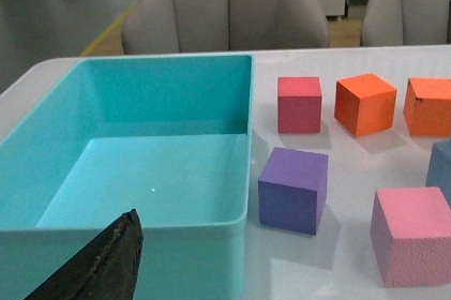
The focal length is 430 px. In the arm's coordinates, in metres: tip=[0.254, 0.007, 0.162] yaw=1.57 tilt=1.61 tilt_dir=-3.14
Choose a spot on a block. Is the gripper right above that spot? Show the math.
Block: at (417, 235)
Spot straight below the gripper: below the image
Gap right in the image ≈ 0.118 m
Gap up in the image ≈ 0.179 m
Image right, in the arm's axes = (cos(yaw), sin(yaw)) = (cos(1.57), sin(1.57)) = (0.001, 1.000)
Image up, in the arm's axes = (-sin(yaw), cos(yaw)) = (-1.000, 0.001)
Move = gap right × image right + gap up × image up = 0.118 × (0.001, 1.000) + 0.179 × (-1.000, 0.001) = (-0.179, 0.118) m
New position = tip + move = (0.254, 0.007) + (-0.179, 0.118) = (0.075, 0.125) m
Length of the move = √((-0.179)² + 0.118²) = 0.214 m
Lined up (within 0.02 m)? 0.214 ≥ 0.02, so no
